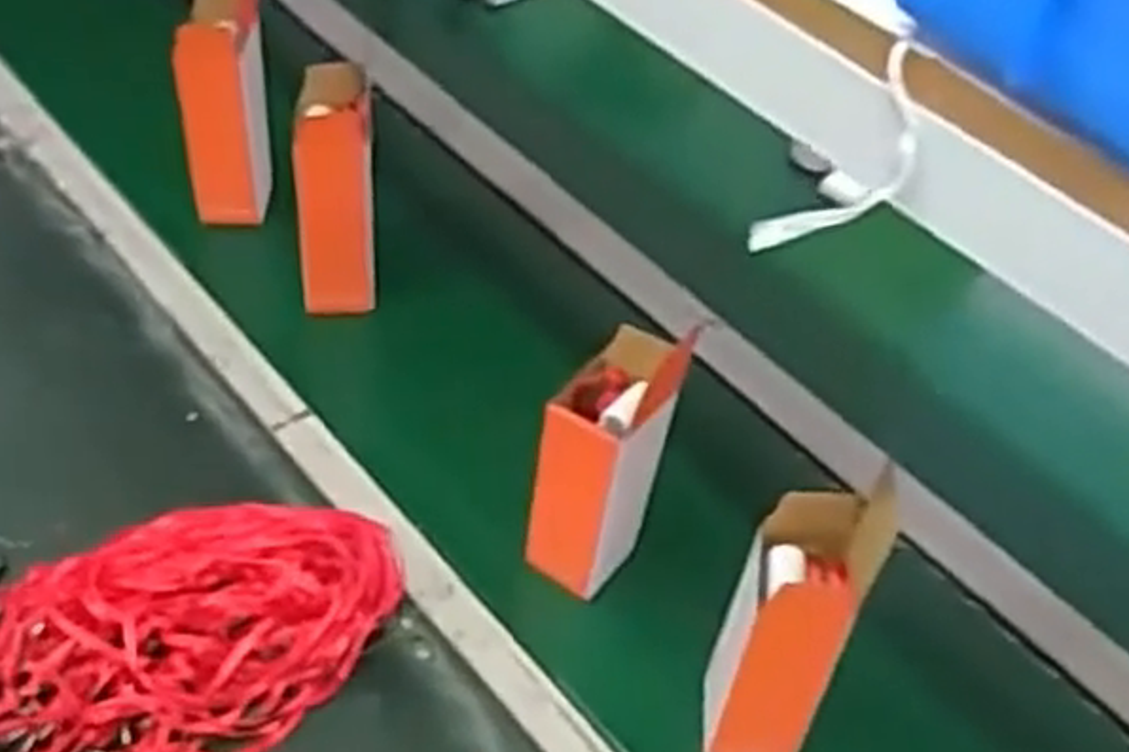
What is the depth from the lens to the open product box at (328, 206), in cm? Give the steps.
Edge pixels: (329, 62), (336, 318)
Physical size across the line of sight: about 21.0 cm
Apparent size = sqrt((336 - 329)^2 + (318 - 62)^2) = 256 px
Focal length: about 1320 px
Depth = focal length * physical size / apparent size = 1320 * 21.0 / 256 = 108.3 cm
